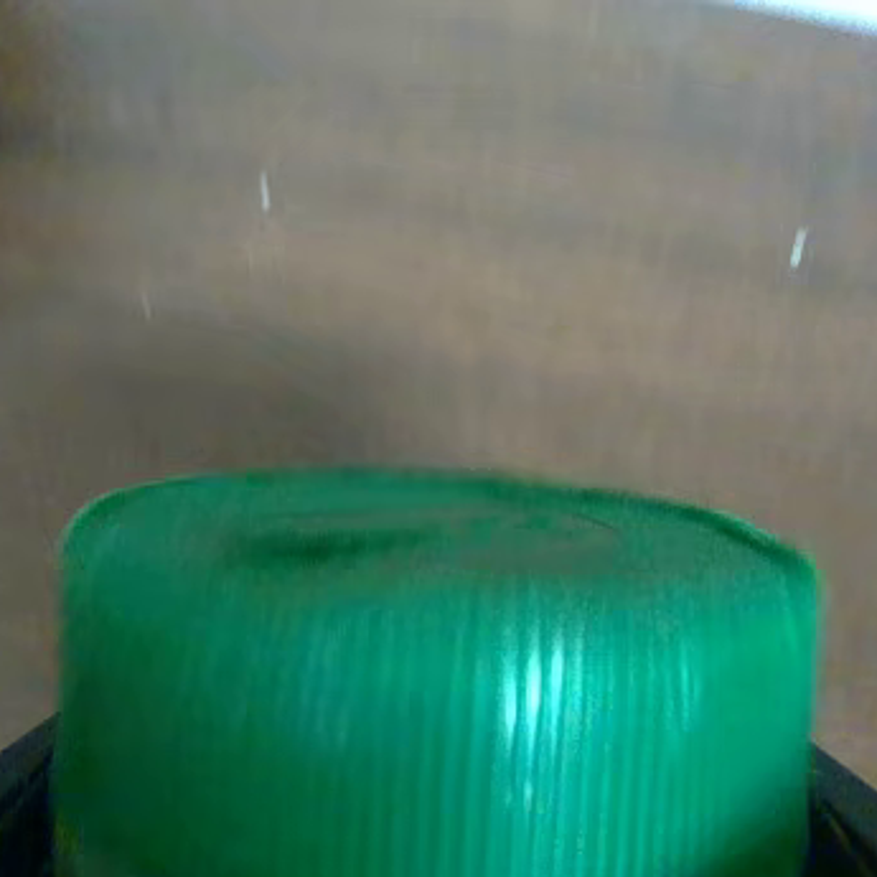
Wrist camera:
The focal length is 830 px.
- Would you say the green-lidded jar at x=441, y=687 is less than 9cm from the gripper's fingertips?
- yes
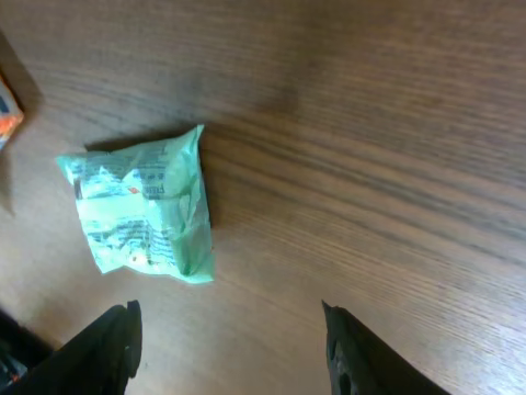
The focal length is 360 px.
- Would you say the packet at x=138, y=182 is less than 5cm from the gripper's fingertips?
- no
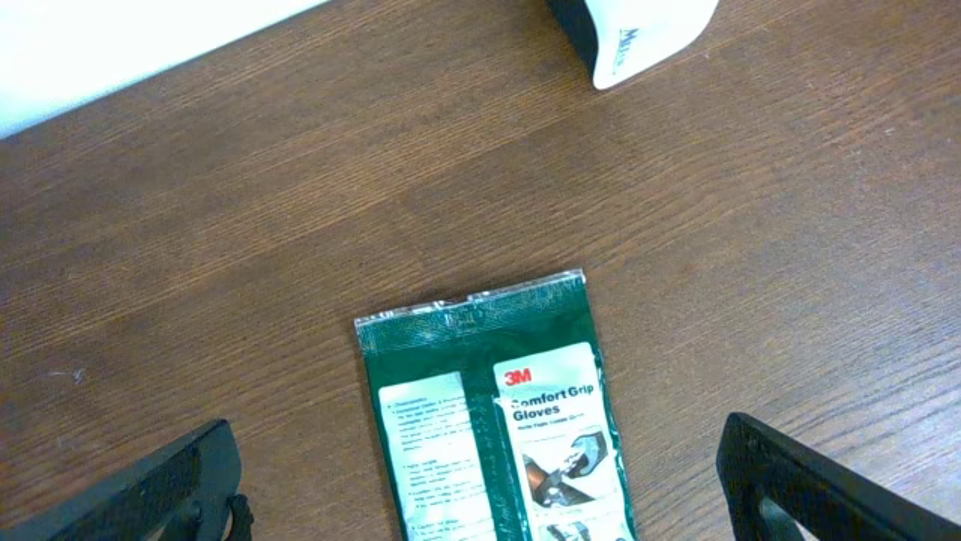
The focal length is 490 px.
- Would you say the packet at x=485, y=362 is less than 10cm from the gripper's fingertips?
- no
